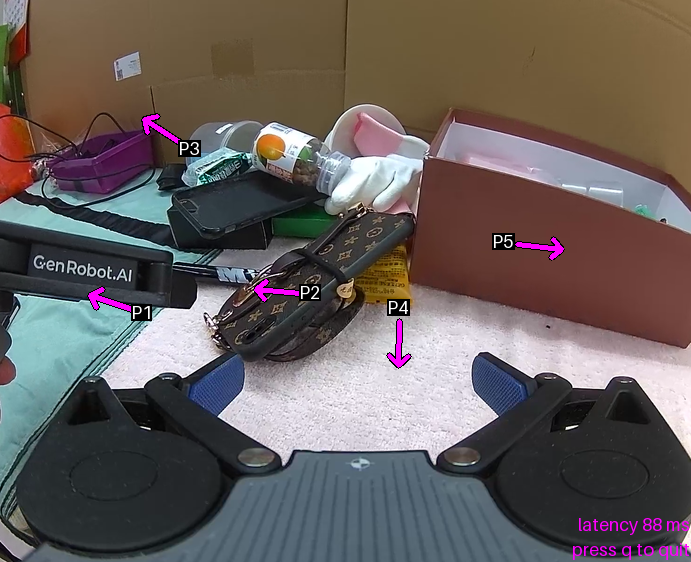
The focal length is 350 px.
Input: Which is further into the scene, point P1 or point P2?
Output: Of the two, point P1 and point P2, the farther is point P2.
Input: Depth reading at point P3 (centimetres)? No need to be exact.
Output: Point P3 is at a depth of 49 cm.
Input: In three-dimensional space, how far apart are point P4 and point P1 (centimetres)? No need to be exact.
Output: Point P4 and point P1 are 18 cm apart.
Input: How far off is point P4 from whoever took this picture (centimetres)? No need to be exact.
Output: Point P4 lies at roughly 22 cm from the camera.
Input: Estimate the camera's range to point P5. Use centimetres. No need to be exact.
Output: From the viewpoint of this photo, point P5 is 21 cm away.
